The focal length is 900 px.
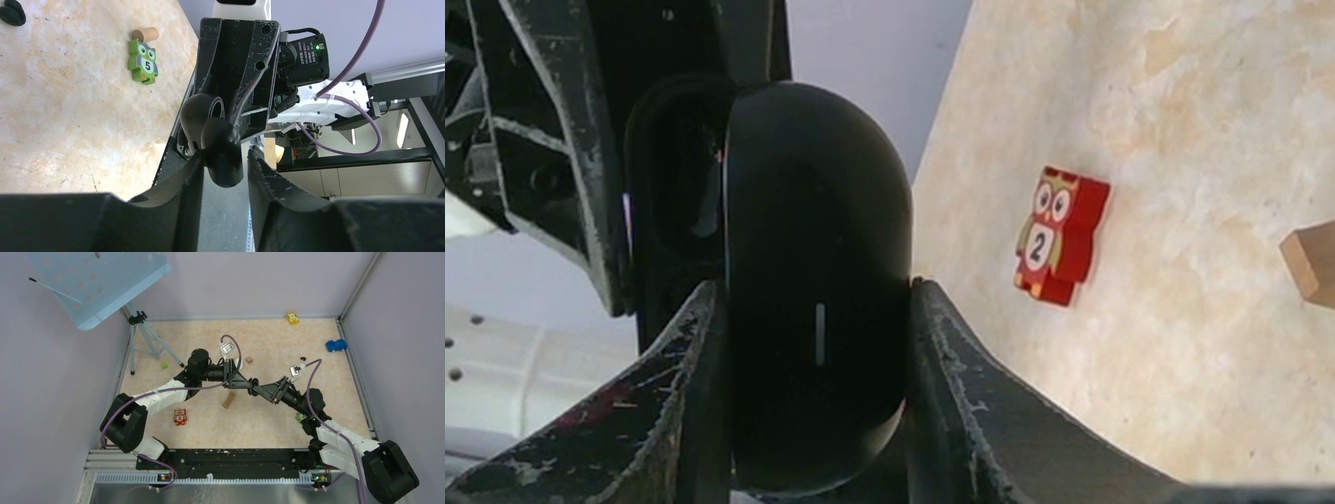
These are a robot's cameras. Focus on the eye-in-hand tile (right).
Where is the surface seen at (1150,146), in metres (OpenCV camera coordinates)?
(0.128, -0.053, 0.447)

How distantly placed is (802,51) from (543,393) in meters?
0.407

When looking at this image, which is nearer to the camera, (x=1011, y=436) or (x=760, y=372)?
(x=1011, y=436)

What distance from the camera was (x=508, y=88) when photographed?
199mm

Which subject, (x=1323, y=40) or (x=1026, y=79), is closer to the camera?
(x=1323, y=40)

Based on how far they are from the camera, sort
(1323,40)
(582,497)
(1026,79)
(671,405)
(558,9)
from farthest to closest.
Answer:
(1026,79) > (1323,40) > (558,9) > (671,405) > (582,497)

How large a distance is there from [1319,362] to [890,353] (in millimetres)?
239

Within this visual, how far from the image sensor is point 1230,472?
347 mm

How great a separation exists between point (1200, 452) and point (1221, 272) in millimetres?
72

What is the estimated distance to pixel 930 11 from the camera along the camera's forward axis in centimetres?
79.8

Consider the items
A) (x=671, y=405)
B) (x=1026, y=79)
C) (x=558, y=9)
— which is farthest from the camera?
(x=1026, y=79)

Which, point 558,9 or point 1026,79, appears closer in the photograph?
point 558,9

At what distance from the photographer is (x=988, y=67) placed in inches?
27.08

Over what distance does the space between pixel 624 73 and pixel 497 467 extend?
0.133m

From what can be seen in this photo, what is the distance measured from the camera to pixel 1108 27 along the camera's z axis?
0.516 metres

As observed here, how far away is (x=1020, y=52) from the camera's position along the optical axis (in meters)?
0.635

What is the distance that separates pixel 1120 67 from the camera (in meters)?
0.491

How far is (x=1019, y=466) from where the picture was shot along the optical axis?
7.8 centimetres

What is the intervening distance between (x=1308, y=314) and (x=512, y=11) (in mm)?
279

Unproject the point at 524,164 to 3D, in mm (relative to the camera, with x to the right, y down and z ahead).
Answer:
(-84, -20, 202)

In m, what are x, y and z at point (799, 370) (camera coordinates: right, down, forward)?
(-0.013, 0.016, 0.126)

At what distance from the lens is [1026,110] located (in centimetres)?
60.0

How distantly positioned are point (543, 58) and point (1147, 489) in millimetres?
140
